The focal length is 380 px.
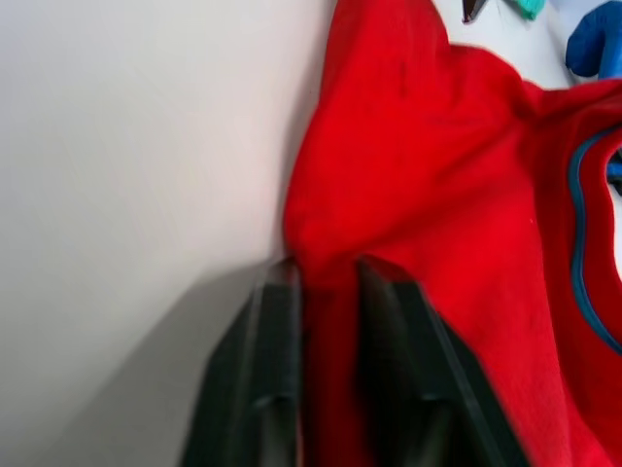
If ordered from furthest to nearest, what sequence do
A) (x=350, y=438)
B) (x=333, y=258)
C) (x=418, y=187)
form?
1. (x=418, y=187)
2. (x=333, y=258)
3. (x=350, y=438)

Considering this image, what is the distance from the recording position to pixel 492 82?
197 millimetres

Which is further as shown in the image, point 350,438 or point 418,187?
point 418,187

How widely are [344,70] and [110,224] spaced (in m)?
0.088

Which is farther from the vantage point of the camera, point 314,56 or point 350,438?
point 314,56

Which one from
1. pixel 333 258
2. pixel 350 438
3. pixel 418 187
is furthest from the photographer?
pixel 418 187

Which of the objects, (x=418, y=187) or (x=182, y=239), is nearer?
(x=182, y=239)

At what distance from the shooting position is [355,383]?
7.1cm

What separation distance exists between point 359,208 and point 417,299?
1.86 inches

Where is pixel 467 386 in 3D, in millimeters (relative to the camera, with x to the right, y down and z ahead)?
(25, 25, 61)

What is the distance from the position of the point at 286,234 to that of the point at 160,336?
0.039 m

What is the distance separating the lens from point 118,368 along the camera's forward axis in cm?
7.1

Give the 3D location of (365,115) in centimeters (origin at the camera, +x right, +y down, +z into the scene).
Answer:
(1.8, -3.9, 12.9)

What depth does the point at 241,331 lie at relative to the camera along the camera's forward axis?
0.065 meters

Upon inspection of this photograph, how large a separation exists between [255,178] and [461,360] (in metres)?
0.065

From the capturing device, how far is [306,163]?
10.9 cm

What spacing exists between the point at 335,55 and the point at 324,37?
0.016 m

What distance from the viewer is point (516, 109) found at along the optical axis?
210 mm

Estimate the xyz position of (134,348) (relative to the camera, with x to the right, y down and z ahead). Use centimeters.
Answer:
(-3.5, 2.3, 7.4)

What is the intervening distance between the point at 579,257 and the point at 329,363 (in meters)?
0.142

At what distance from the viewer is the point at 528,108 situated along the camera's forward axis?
0.696ft

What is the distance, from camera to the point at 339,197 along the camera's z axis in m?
0.110

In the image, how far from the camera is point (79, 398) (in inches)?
2.65
